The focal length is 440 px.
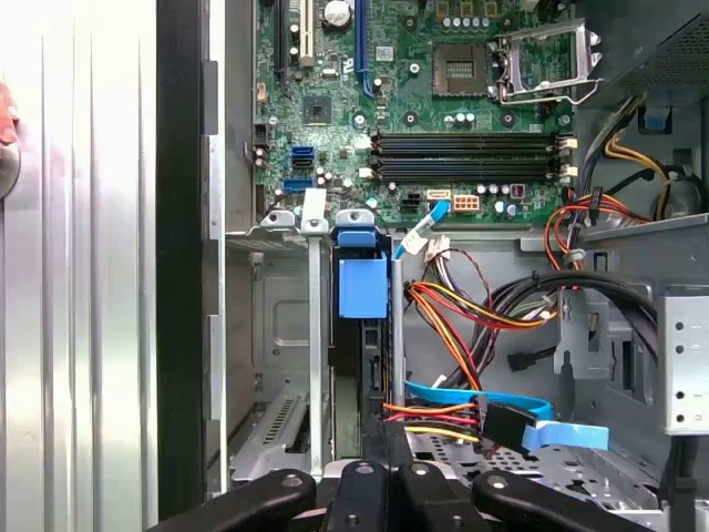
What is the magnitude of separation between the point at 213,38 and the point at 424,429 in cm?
19.3

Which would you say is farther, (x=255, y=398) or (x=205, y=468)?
(x=255, y=398)

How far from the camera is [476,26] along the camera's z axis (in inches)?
13.11

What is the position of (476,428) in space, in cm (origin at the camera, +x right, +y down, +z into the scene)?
(5.4, 7.0, 19.4)

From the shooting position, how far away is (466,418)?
19.6cm

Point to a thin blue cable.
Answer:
(510, 401)

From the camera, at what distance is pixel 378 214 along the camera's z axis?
33.7 cm

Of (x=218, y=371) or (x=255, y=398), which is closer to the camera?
(x=218, y=371)

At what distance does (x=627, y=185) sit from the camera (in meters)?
0.346

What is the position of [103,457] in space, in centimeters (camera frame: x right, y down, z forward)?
(-20.5, 15.2, 35.5)

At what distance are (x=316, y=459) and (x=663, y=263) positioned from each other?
8.35 inches

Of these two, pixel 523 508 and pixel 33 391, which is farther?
pixel 33 391

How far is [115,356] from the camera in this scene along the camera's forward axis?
35.5 centimetres

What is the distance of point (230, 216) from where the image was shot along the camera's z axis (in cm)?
29.1

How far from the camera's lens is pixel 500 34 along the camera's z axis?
33.3 centimetres

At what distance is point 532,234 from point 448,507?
0.956 feet

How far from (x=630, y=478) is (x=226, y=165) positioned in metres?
0.290

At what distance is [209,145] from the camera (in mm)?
186
